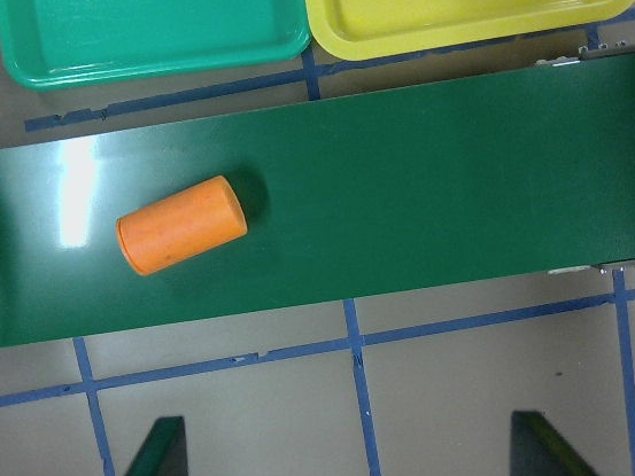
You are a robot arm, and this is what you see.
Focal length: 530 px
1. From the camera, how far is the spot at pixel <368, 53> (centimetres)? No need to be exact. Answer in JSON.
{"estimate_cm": 42}
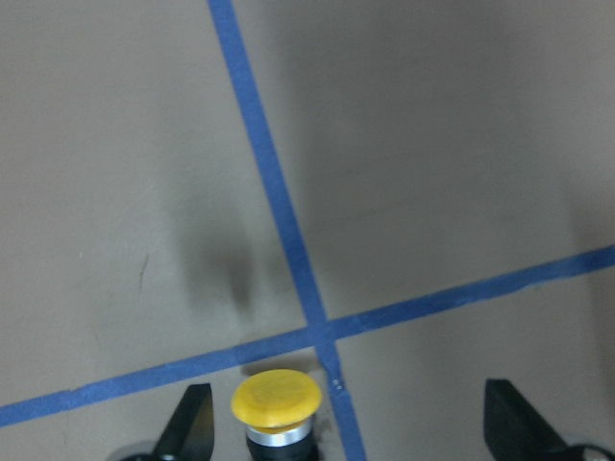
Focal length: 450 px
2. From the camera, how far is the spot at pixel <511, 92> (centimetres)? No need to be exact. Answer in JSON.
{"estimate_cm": 20}
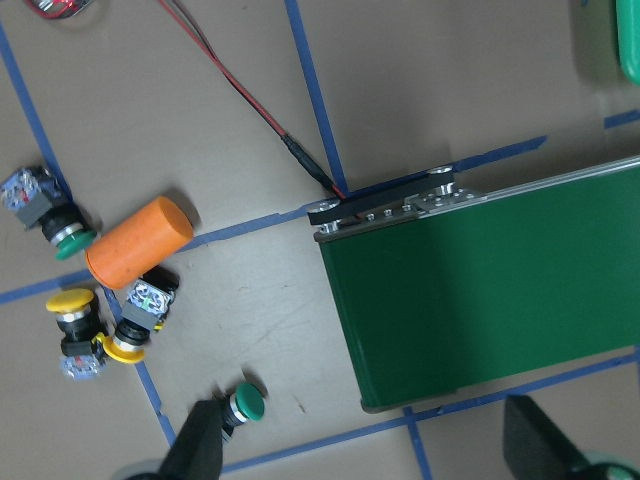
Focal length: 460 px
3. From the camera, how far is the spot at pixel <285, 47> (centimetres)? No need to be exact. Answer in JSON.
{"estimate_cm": 39}
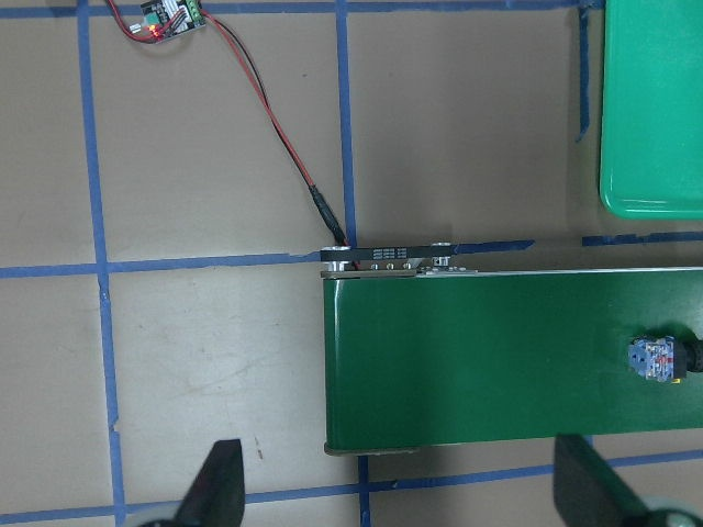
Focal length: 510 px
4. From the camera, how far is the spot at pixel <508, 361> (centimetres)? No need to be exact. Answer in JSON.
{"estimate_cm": 45}
